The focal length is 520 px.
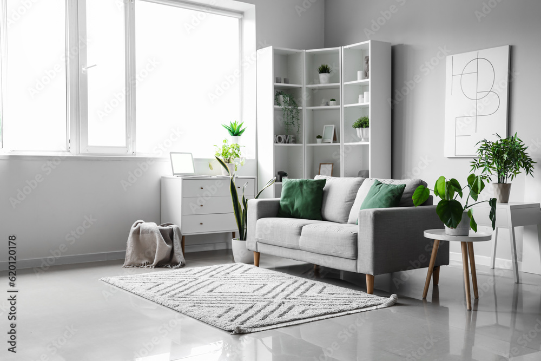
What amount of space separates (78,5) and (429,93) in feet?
11.8

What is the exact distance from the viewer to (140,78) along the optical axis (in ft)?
18.0

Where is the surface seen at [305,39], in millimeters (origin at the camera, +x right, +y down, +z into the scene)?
(439, -1744, 6391)

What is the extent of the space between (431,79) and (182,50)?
2.71 meters

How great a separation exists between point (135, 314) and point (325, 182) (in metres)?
2.17

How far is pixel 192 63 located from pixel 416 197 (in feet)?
11.1

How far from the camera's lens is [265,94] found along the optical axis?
588 cm

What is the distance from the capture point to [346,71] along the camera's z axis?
19.0 ft

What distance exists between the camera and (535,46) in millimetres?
4309

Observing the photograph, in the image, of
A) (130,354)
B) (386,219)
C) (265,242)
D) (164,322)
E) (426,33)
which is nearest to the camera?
(130,354)

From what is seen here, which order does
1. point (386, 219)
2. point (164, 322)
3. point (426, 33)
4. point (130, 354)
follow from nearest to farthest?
point (130, 354)
point (164, 322)
point (386, 219)
point (426, 33)

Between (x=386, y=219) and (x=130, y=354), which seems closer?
(x=130, y=354)

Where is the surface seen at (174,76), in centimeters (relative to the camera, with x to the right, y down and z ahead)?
(-107, -115, 573)

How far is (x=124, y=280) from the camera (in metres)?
3.99

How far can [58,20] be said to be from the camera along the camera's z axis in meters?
4.95

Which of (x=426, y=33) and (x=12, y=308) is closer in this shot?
(x=12, y=308)

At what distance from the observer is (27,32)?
4.80 metres

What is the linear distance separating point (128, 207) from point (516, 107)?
3.77m

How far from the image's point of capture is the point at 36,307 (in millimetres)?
3254

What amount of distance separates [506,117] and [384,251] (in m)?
1.94

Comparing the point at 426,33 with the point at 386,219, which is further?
the point at 426,33

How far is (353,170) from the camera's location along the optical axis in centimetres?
587

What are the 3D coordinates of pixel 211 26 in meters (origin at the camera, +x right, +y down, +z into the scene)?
(-0.69, -1.79, 6.00)
